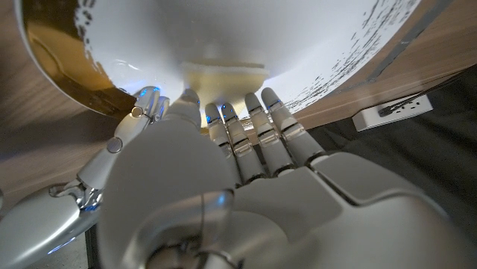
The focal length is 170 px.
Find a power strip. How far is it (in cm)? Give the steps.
Position in the image: (391, 111)
Opposite edges: (389, 102), (394, 121)
Size in pixels = sqrt((394 - 389)**2 + (121 - 102)**2) = 20 px
Actual size ~ 5.0 cm
Distance from the camera = focal length * actual size / size in pixels = 170 * 5.0 / 20 = 42.5 cm
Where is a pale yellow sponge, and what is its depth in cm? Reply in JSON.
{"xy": [223, 73], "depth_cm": 13.7}
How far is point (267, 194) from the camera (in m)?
0.064
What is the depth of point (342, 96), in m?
0.311
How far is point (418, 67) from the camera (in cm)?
26.5
